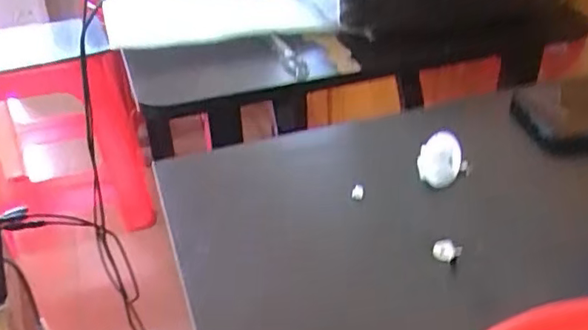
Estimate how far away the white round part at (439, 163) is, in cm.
39.8
